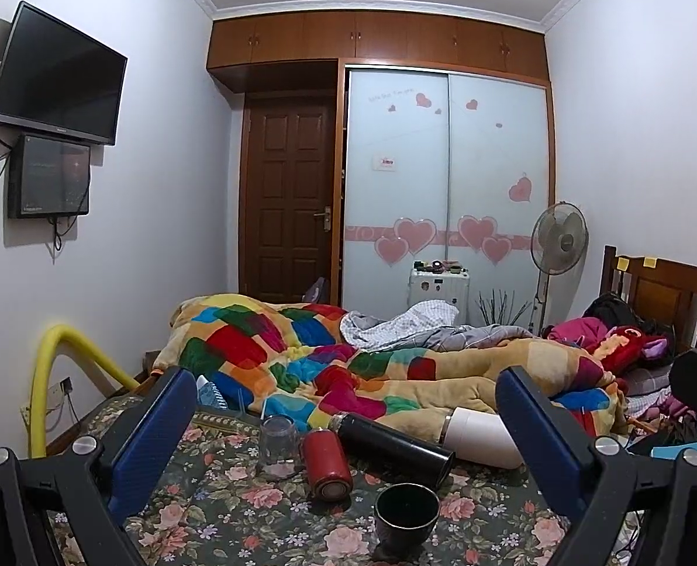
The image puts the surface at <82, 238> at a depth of 1.20 m.
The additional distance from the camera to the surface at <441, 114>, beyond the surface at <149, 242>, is 0.40 m.
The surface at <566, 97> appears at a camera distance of 1.83 m.
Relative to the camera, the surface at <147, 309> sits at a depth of 1.76 m.
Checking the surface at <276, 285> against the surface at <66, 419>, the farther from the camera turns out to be the surface at <276, 285>.
